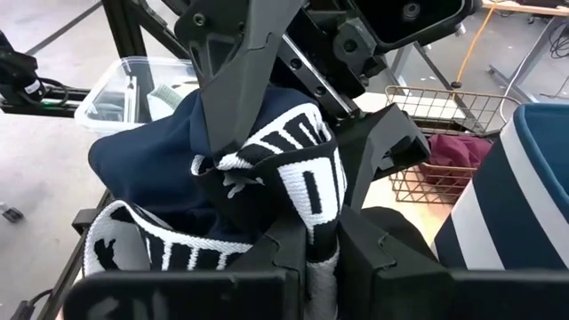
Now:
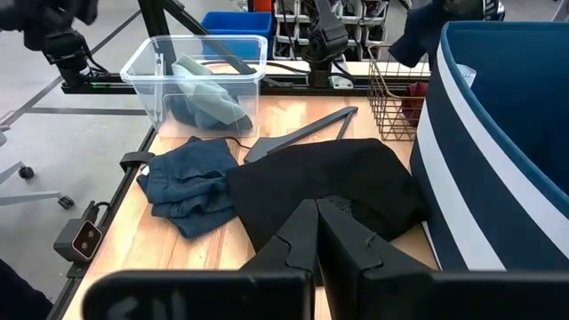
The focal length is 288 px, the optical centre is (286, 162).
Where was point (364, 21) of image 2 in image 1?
hidden
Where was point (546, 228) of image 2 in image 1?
out of view
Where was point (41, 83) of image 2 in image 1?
out of view
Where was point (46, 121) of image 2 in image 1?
out of view
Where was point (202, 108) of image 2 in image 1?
hidden
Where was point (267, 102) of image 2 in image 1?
hidden
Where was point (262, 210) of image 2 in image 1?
out of view
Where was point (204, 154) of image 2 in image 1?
hidden
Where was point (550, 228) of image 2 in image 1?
out of view
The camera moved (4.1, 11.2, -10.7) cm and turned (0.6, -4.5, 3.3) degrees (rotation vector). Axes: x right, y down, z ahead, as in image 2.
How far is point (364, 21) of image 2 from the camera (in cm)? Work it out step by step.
Match in image 1: hidden, so can't triangulate
Depth ≈ 214.3 cm
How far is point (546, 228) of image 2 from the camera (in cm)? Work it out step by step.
Match in image 1: out of view, so can't triangulate
Depth ≈ 19.4 cm
